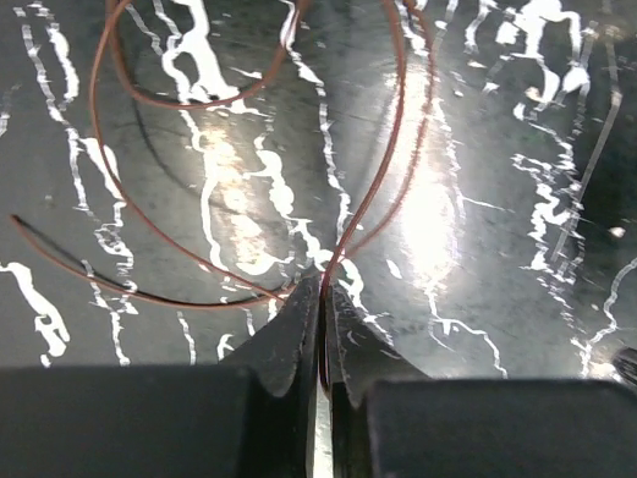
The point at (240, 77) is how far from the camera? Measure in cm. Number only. 18.6
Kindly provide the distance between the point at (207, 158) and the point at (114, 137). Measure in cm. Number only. 3.8
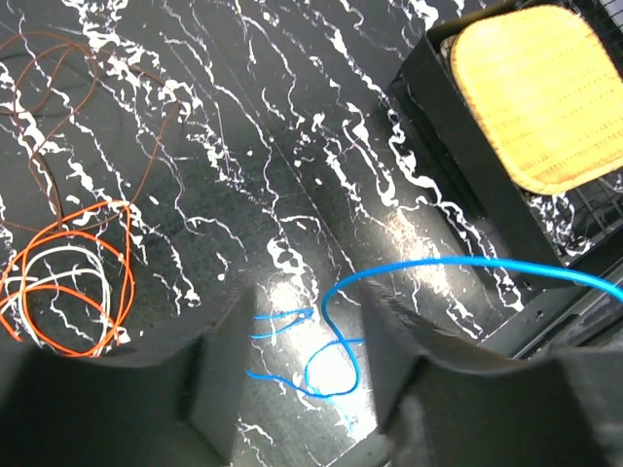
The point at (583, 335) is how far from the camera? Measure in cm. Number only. 41.3
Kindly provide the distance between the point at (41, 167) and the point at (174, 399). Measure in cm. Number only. 36.5
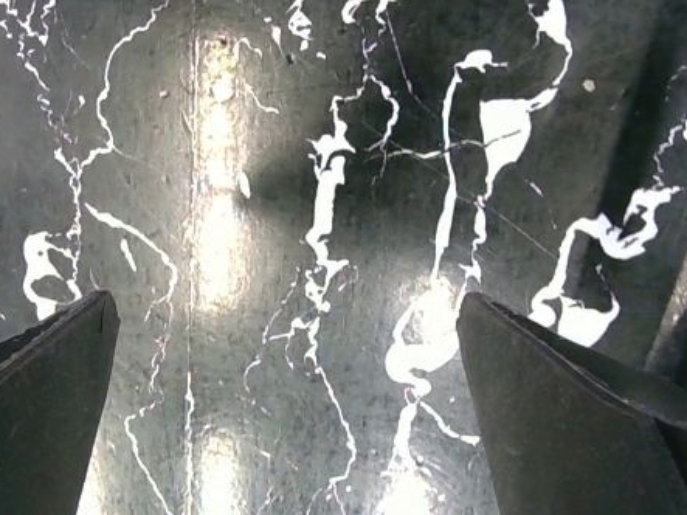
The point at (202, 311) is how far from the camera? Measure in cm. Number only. 20.1
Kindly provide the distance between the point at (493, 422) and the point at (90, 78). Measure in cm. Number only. 14.8
